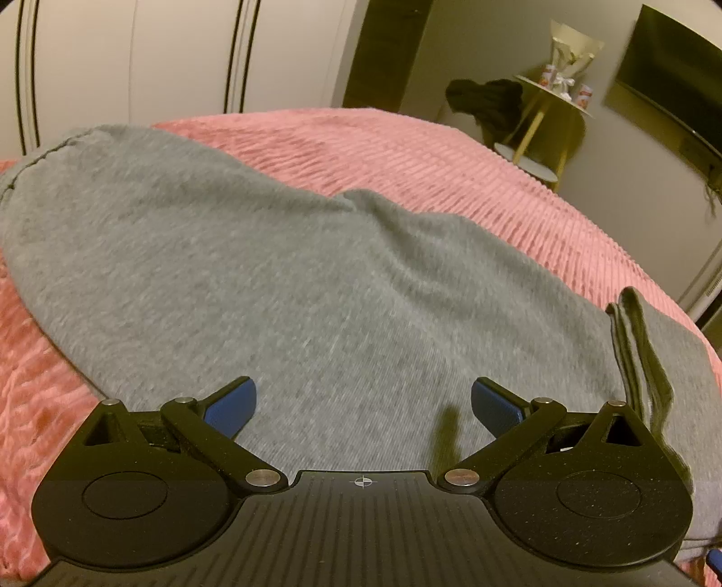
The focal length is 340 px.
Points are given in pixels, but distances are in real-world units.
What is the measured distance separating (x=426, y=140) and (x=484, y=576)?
59.4 cm

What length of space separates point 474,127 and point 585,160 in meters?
0.695

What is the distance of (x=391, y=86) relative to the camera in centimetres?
243.2

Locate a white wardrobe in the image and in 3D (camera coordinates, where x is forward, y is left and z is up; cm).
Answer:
(136, 59), at (70.6, 75.2, 79.5)

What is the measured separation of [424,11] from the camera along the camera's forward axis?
1905mm

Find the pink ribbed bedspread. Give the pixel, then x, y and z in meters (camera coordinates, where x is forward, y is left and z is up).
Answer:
(451, 158), at (0.490, -0.140, 0.223)

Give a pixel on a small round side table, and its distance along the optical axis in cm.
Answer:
(555, 97), 126.4 cm

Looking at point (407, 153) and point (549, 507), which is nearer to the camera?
point (549, 507)

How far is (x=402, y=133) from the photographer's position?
1.726 ft

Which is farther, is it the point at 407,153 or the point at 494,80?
the point at 494,80

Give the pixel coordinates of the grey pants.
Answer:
(280, 271)

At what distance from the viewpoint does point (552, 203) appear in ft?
1.491

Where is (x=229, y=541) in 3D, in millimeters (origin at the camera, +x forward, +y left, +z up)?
(42, 22, -40)

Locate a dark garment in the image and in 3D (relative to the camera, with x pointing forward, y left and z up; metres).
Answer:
(488, 102), at (1.566, -0.699, 1.104)

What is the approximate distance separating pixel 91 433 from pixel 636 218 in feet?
6.983

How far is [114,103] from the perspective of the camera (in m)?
0.761

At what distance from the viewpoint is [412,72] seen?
2.264 metres

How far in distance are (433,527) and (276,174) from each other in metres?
0.352

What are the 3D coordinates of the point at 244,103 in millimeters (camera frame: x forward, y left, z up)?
(1114, 469, 774)

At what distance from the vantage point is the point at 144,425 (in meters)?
0.077

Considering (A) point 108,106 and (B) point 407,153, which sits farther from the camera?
(A) point 108,106

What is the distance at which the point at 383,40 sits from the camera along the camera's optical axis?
2.210 m
